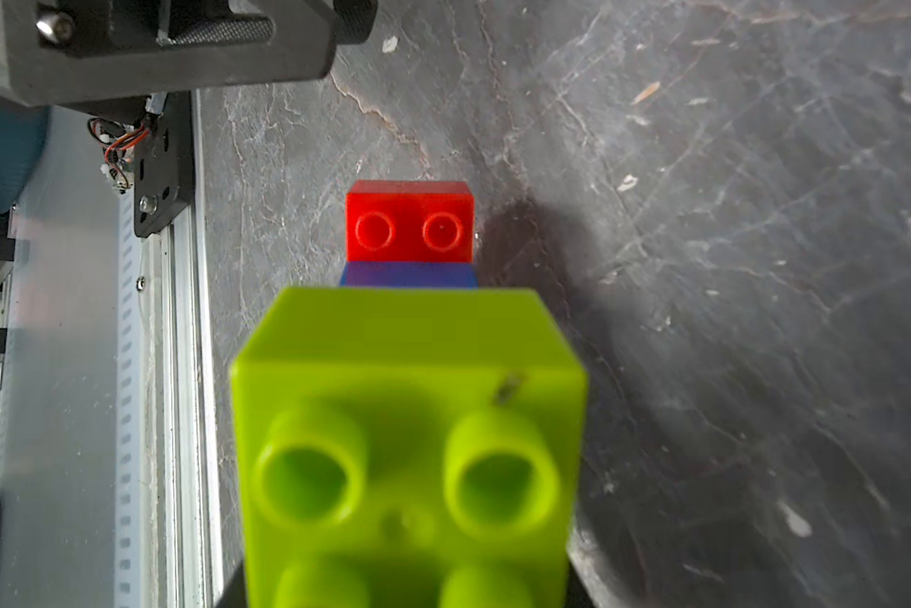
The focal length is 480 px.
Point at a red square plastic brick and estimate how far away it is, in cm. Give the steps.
Pixel: (407, 218)
Edges: (346, 221), (472, 222)
Apparent span = sqrt((472 - 346)**2 + (222 - 221)**2) = 126 px
True span ~ 3.1 cm
Distance from the camera = focal length * true span / apparent span = 480 * 3.1 / 126 = 11.8 cm
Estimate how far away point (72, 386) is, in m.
0.40
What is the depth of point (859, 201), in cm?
9.1
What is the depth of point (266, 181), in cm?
23.7
